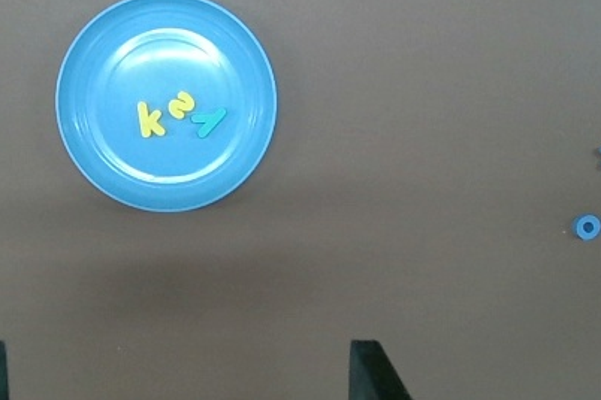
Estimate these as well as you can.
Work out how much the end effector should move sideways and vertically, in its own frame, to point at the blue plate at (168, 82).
left by 35 millimeters; up by 77 millimeters
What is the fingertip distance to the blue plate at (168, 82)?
388 millimeters
